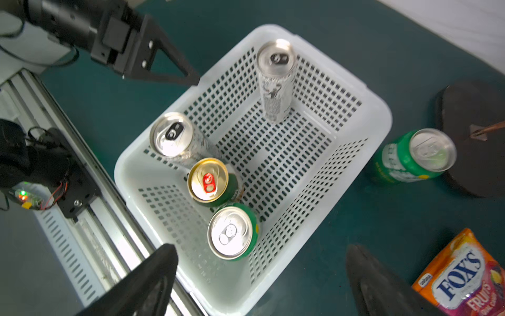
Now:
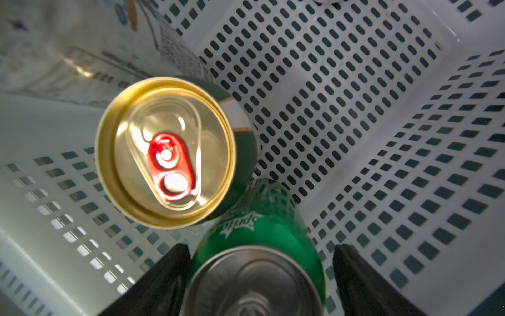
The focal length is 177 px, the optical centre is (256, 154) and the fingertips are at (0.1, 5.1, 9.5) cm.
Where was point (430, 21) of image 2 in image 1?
[322, 130]
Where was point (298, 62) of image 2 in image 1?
[263, 147]
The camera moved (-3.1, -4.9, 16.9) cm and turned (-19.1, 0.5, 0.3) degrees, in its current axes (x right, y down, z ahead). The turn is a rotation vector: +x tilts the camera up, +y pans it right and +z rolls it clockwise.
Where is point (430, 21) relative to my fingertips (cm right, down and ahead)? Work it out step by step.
Match in image 1: (322, 130)
Lens distortion: small
Corrected for the turn = (322, 130) rotated by (19.1, -0.5, -0.3) degrees = (327, 64)
Shift in x = 327 - 430 = -103 px
Pixels from centre = 327 - 256 = 71 px
Depth = (focal length · move right - pixels from centre · move ahead) / shift = (177 · (-3.1) - 71 · 16.9) / (-103) = (-548.7 - 1199.9) / (-103) = -1748.6 / (-103) = 17.0 cm
Right of the camera ≈ 16.7 cm
Down from the camera ≈ -12.0 cm
From the fingertips = (right, down, depth) - fingertips = (16.7, -12.0, 17.0) - (0.1, 5.1, 9.5) = (16.6, -17.1, 7.5) cm
Would closing now pinch that exact spot? no
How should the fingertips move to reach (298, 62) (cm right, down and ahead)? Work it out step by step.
Match in image 1: (263, 147)
Lens distortion: small
Corrected for the turn = (263, 147) rotated by (19.1, -0.5, -0.3) degrees = (262, 85)
Shift in x = 262 - 298 = -36 px
Pixels from centre = 262 - 256 = 6 px
Depth = (focal length · move right - pixels from centre · move ahead) / shift = (177 · (-3.1) - 6 · 16.9) / (-36) = (-548.7 - 101.4) / (-36) = -650.1 / (-36) = 18.1 cm
Right of the camera ≈ 4.3 cm
Down from the camera ≈ -8.8 cm
From the fingertips = (right, down, depth) - fingertips = (4.3, -8.8, 18.1) - (0.1, 5.1, 9.5) = (4.2, -13.9, 8.6) cm
Would closing now pinch that exact spot? no
